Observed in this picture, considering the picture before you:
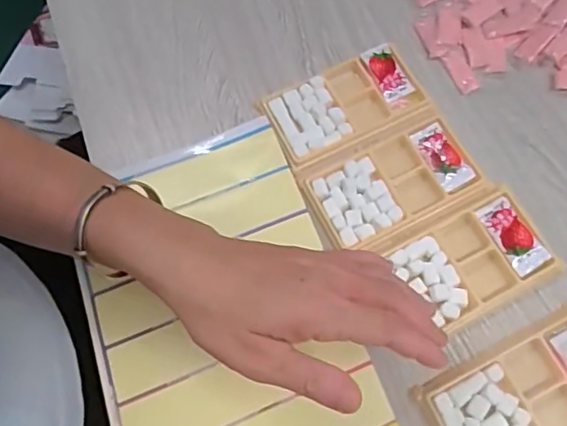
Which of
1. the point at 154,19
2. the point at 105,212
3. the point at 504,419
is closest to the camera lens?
the point at 105,212

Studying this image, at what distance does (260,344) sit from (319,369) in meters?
0.03

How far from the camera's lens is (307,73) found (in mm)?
474

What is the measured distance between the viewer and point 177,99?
48.1 cm

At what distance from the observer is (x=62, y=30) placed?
0.52 m

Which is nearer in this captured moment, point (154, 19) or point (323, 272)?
point (323, 272)

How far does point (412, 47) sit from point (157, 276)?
12.16 inches

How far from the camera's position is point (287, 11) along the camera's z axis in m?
0.50

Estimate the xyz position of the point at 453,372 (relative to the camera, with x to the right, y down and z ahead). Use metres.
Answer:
(0.117, 0.108, 0.377)

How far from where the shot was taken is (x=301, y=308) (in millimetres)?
286

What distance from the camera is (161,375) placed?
39.7 cm

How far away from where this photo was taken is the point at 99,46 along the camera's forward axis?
51.3 centimetres

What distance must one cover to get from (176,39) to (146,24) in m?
0.04

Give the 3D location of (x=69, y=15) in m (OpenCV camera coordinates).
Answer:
(-0.202, -0.188, 0.523)

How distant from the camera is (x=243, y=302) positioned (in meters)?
0.29

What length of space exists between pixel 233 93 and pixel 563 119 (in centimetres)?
28.5

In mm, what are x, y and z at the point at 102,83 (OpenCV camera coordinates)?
(-162, -117, 498)

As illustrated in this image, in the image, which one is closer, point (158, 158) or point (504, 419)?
point (504, 419)

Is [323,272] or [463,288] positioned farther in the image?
[463,288]

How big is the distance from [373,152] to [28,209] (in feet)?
0.82

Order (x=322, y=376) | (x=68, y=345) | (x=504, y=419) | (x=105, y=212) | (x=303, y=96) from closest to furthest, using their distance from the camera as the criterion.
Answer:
(x=322, y=376)
(x=105, y=212)
(x=504, y=419)
(x=68, y=345)
(x=303, y=96)

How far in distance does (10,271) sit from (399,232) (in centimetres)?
28.6

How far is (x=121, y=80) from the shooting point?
49.8 cm
